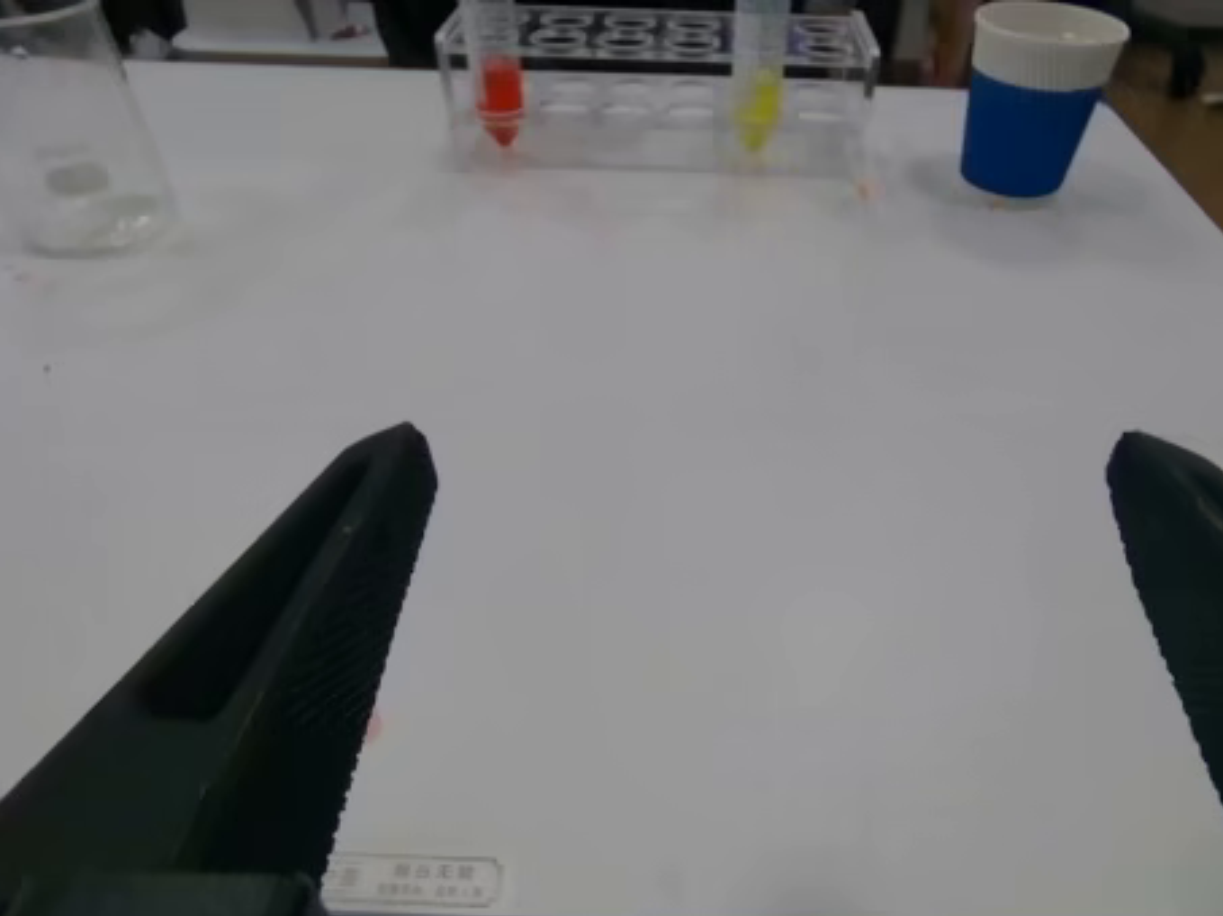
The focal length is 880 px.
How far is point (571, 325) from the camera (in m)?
0.40
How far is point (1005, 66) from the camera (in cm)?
44.8
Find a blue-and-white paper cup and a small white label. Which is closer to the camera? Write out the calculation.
Blue-and-white paper cup: at (1051, 44), depth ≈ 42.9 cm
Small white label: at (368, 879), depth ≈ 21.1 cm
Depths: 21.1 < 42.9
Closer to the camera: small white label
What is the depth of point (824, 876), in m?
0.21
